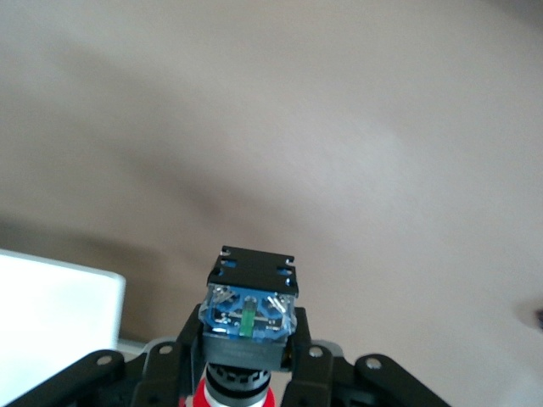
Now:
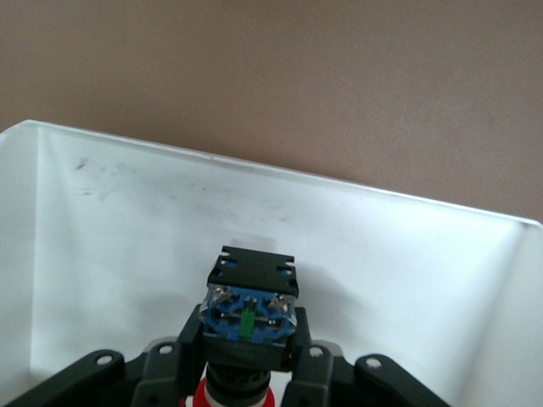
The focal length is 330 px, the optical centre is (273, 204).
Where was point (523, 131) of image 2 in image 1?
[239, 207]
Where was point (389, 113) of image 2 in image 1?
[147, 193]
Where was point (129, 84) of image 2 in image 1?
out of view
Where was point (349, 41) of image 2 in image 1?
[117, 144]
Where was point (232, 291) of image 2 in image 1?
moved
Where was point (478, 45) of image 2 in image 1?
[202, 148]
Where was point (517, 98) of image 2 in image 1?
[231, 184]
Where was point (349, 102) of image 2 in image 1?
[120, 185]
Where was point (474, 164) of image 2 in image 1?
[210, 229]
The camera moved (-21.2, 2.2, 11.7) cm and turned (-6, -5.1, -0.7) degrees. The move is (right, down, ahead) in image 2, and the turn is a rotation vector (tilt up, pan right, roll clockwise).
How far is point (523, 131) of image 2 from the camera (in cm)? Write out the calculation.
Same point in image 1: (239, 207)
Lens distortion: small
Without the rotation = (239, 207) rotated by (6, 5.1, 0.7) degrees = (269, 172)
Shift in x = 269 - 523 = -254 px
Pixels from centre = 269 - 273 = -4 px
Depth = (focal length × move right - pixels from centre × move ahead) / shift = (330 × (-21.2) - (-4) × 11.7) / (-254) = (-6996 - (-46.8)) / (-254) = -6949.2 / (-254) = 27.4 cm
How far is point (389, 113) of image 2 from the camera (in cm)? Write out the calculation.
Same point in image 1: (147, 193)
Lens distortion: small
Without the rotation = (147, 193) rotated by (6, 5.1, 0.7) degrees = (179, 158)
Shift in x = 179 - 389 = -210 px
Pixels from centre = 179 - 273 = -94 px
Depth = (focal length × move right - pixels from centre × move ahead) / shift = (330 × (-21.2) - (-94) × 11.7) / (-210) = (-6996 - (-1099.8)) / (-210) = -5896.2 / (-210) = 28.1 cm
